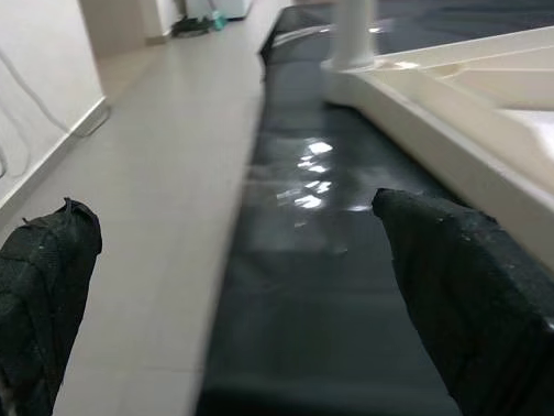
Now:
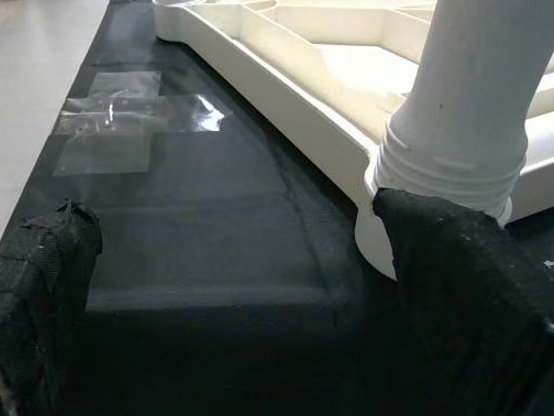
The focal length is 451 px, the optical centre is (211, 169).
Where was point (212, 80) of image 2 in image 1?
[393, 151]
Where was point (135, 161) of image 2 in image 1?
[329, 241]
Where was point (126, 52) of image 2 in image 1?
[297, 116]
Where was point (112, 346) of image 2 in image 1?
out of view
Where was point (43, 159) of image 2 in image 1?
[237, 231]
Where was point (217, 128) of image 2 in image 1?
hidden
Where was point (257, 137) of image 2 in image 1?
hidden
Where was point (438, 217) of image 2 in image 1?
on the gripper
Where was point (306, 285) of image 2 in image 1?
out of view
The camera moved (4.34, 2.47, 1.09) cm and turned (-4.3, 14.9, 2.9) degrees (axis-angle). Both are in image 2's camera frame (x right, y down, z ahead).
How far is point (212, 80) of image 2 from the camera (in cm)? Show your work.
Same point in image 1: (393, 151)
Lens distortion: small
Without the rotation = (393, 151) rotated by (4.3, -14.9, -2.9) degrees = (266, 113)
Disparity in x = 266 − 212 = 54 px
Pixels from centre = 266 − 211 = 55 px
Depth = (focal length × move right − pixels from centre × move ahead) ÷ disparity = (451 × 4.34 − 55 × 1.09) ÷ 54 = (1957.34 − 59.95) ÷ 54 = 1897.39 ÷ 54 = 35.1 cm
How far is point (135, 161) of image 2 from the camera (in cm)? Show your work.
Same point in image 1: (329, 241)
Lens distortion: small
Without the rotation = (329, 241) rotated by (4.3, -14.9, -2.9) degrees = (211, 202)
Disparity in x = 211 − 135 = 76 px
Pixels from centre = 211 − 211 = 0 px
Depth = (focal length × move right − pixels from centre × move ahead) ÷ disparity = (451 × 4.34 − 0 × 1.09) ÷ 76 = (1957.34 − 0) ÷ 76 = 1957.34 ÷ 76 = 25.8 cm
